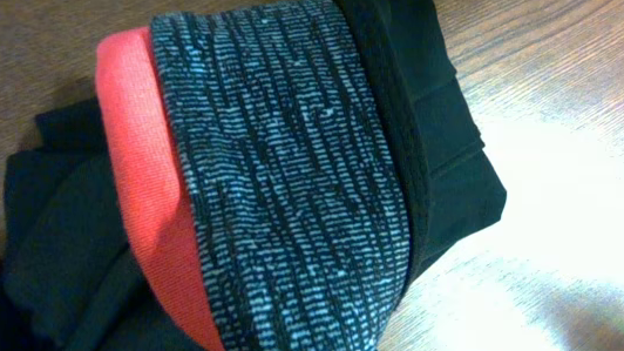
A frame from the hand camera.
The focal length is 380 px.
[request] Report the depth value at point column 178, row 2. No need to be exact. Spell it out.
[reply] Twenty-one centimetres
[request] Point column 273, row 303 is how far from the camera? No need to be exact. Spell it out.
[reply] Six centimetres
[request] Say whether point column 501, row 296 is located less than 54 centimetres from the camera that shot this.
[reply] Yes
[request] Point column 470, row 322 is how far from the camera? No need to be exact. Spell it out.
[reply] Twenty-seven centimetres
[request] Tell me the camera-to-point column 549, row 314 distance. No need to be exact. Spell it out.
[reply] Twenty-nine centimetres
